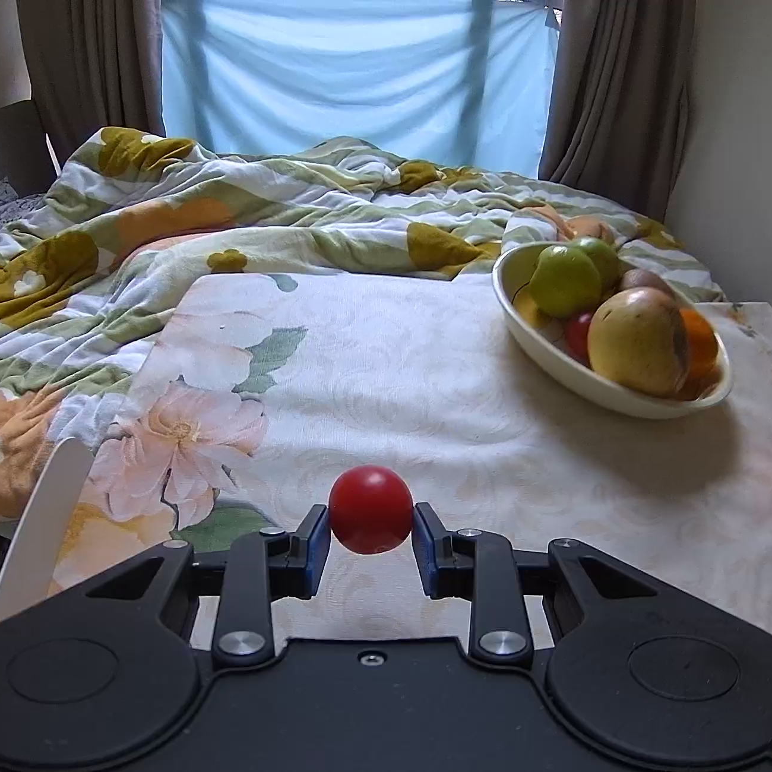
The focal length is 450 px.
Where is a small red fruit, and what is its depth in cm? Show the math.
Pixel: (370, 508)
Endpoints: (370, 465), (370, 554)
Size in pixels = 554 - 465 = 89 px
Actual size ≈ 2.9 cm
Depth = focal length × actual size / size in pixels = 450 × 2.9 / 89 = 14.7 cm
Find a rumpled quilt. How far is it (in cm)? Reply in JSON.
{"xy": [135, 256], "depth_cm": 66.5}
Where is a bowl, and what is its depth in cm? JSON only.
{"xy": [563, 370], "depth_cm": 23.3}
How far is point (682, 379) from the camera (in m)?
0.212
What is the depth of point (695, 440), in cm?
23.3
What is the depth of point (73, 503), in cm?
17.7
